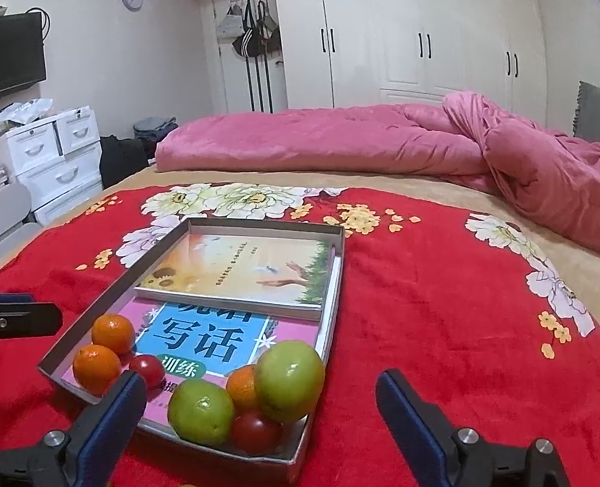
Of the spot at pixel (358, 384) and the spot at pixel (376, 43), the camera is closer to the spot at pixel (358, 384).
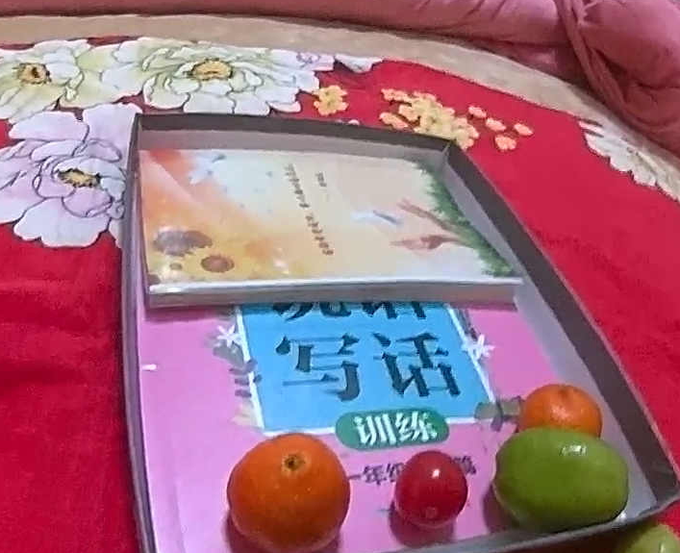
Of the spot at pixel (567, 116) and the spot at pixel (331, 277), the camera is closer to the spot at pixel (331, 277).
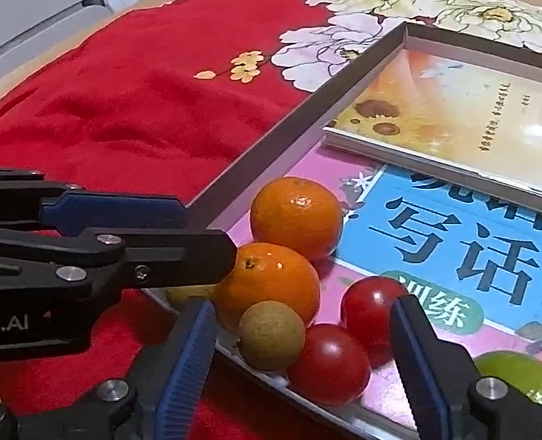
Of the spot at pixel (311, 122) and the spot at pixel (128, 316), the camera is closer to the spot at pixel (128, 316).
